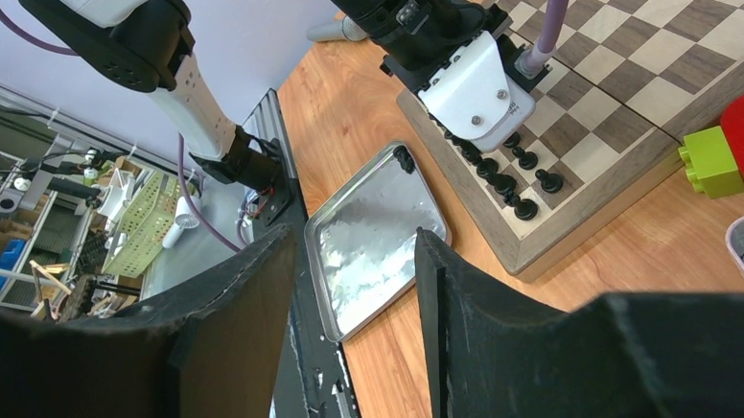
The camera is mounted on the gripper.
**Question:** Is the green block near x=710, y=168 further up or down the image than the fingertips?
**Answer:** up

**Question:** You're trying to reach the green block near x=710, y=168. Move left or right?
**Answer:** right

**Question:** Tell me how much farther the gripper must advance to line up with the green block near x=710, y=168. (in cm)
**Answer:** 8.0

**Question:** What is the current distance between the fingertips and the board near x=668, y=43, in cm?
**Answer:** 29.1

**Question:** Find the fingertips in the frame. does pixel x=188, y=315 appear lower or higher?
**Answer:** lower

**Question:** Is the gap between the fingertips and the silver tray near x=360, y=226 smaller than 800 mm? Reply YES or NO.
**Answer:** YES

